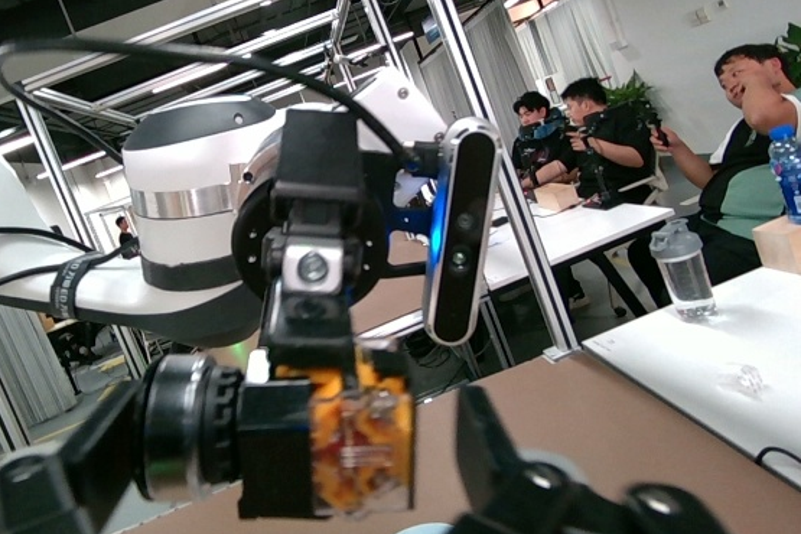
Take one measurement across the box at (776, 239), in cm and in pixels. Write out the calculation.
Actual span ≈ 11.0 cm
Edges: (776, 220), (776, 269)
Apparent span = 269 − 220 = 49 px
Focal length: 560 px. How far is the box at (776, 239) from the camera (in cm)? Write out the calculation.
Distance = focal length × actual span / apparent span = 560 × 11.0 / 49 = 125.7 cm
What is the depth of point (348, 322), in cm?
17.5
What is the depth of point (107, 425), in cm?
12.5
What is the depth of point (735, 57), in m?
2.147
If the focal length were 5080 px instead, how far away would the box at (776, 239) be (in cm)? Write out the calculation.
Distance = focal length × actual span / apparent span = 5080 × 11.0 / 49 = 1140.4 cm
